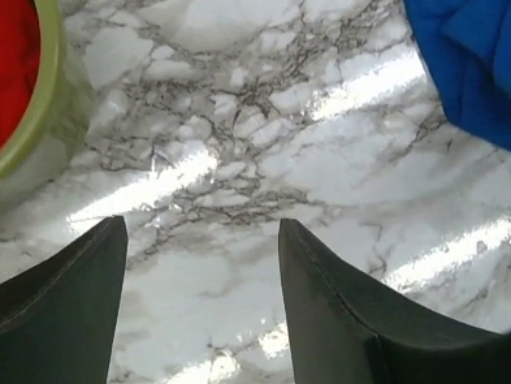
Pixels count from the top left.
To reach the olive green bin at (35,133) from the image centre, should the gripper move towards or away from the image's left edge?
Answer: towards
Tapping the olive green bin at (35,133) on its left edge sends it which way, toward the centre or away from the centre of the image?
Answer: toward the centre
